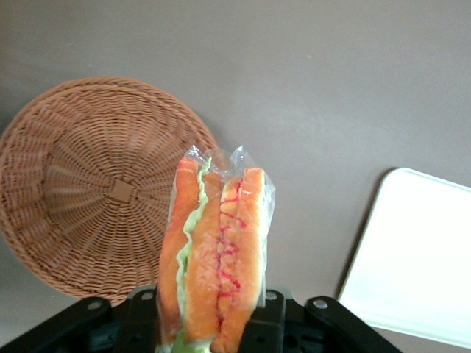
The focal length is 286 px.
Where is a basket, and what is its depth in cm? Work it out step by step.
Location: (89, 184)
Edges: (45, 282), (135, 80)
Size in the image = sqrt((135 - 45)**2 + (282 - 80)**2) = 221 px
Physical size ~ 28.3 cm
Distance from the camera = focal length * physical size / size in the image = 286 * 28.3 / 221 = 36.6 cm
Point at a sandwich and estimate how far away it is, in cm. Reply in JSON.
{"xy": [219, 257], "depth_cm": 10.7}
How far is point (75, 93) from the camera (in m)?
0.339
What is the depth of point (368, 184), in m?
0.445
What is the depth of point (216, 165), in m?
0.145
